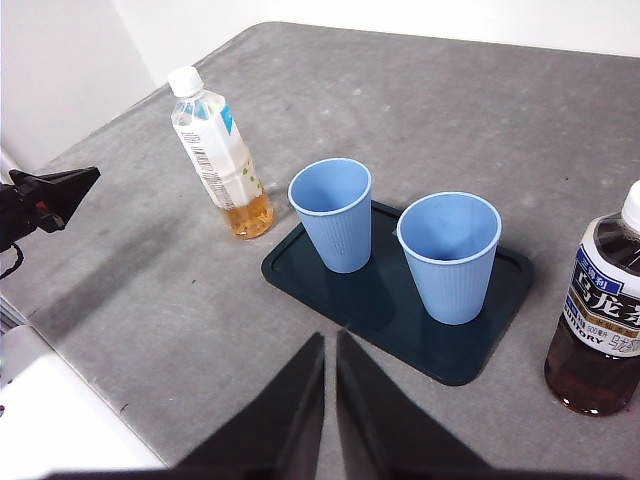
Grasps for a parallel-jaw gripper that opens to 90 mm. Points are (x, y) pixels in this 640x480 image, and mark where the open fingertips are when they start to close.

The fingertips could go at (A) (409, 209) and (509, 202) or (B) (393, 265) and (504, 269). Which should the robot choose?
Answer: B

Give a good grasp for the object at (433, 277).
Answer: [[395, 247], [503, 245]]

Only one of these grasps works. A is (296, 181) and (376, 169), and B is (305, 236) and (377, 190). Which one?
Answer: B

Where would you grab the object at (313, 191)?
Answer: [[292, 217], [377, 193]]

